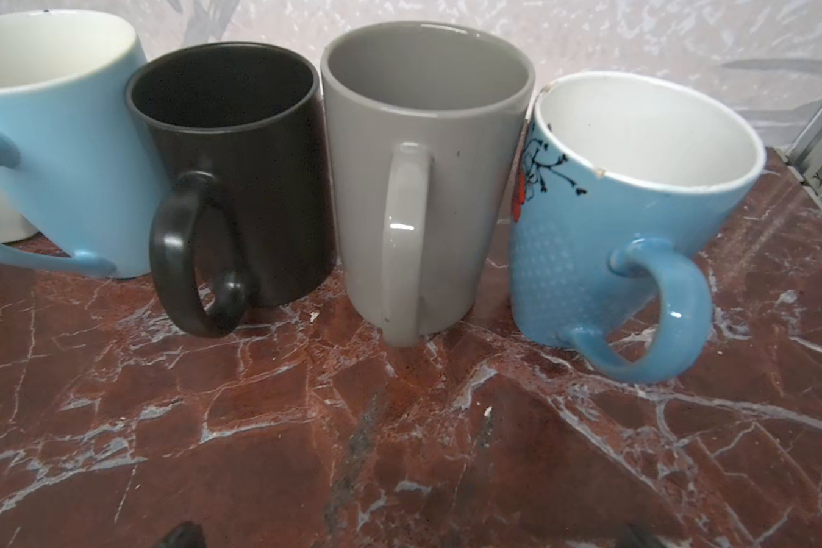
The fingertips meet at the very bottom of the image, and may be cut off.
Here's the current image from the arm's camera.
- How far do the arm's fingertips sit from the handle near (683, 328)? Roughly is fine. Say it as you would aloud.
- ten centimetres
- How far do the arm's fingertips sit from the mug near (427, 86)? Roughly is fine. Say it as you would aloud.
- seventeen centimetres
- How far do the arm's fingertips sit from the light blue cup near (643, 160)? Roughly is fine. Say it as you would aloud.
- eighteen centimetres
